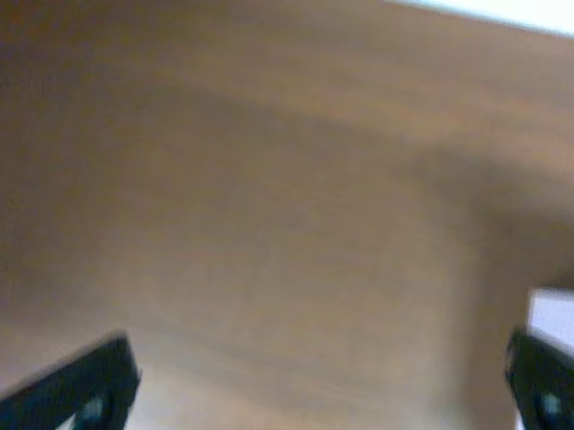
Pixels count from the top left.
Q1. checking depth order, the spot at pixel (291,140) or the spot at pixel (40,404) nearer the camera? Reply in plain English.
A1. It's the spot at pixel (40,404).

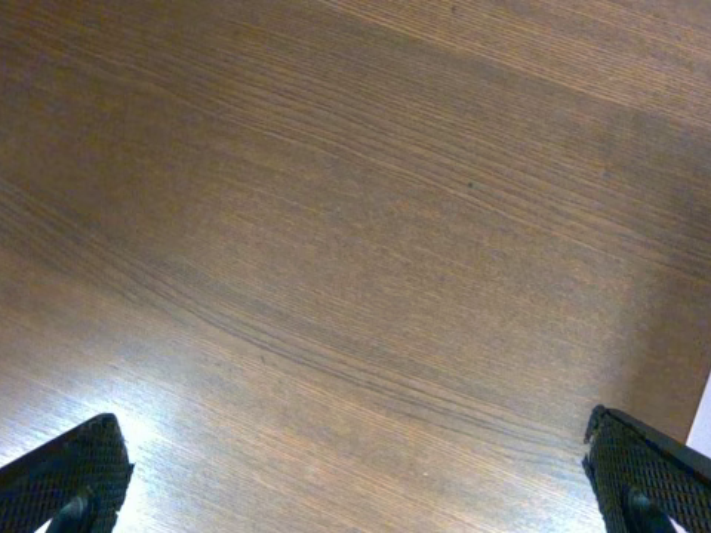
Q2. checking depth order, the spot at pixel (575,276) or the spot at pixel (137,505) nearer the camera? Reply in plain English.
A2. It's the spot at pixel (575,276).

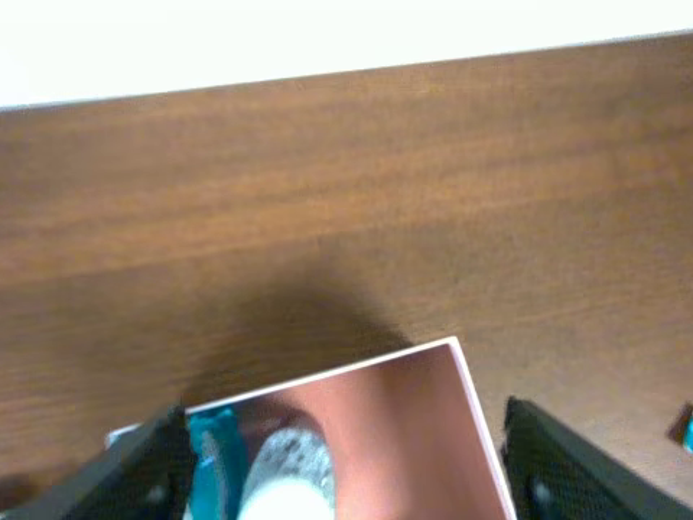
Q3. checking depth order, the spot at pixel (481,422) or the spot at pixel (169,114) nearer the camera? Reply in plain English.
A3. It's the spot at pixel (481,422).

